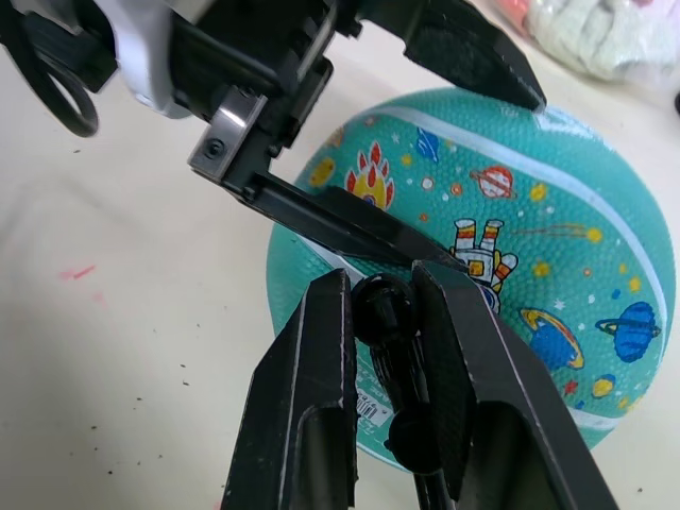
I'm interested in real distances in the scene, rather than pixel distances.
Straight-line distance, pixel (x=557, y=342) to pixel (x=626, y=353): 2.4 centimetres.
Pixel (x=674, y=60) lies at roughly 43.5 centimetres from the camera.
The nearer to the camera, of pixel (x=626, y=353) and pixel (x=395, y=146), is pixel (x=626, y=353).
